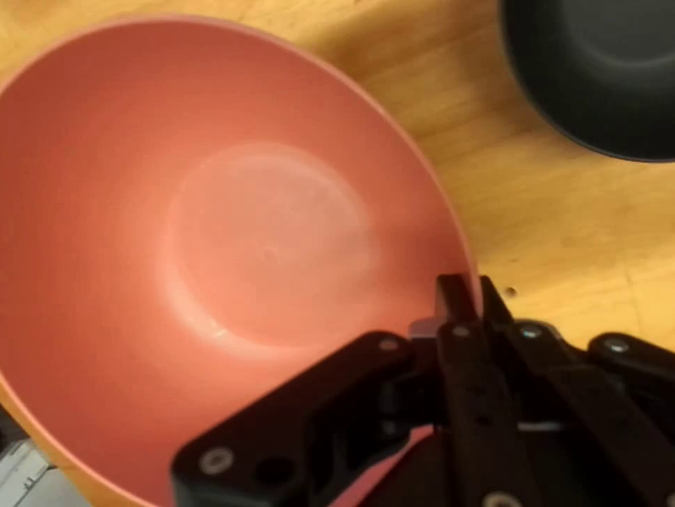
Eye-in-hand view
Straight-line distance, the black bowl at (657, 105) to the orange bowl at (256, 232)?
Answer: 23.6 centimeters
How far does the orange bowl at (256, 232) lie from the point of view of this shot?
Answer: 23.6 centimeters
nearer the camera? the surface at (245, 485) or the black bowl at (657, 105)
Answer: The surface at (245, 485)
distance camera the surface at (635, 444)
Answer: 7.8 centimeters
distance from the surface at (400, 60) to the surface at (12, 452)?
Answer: 223.3 centimeters
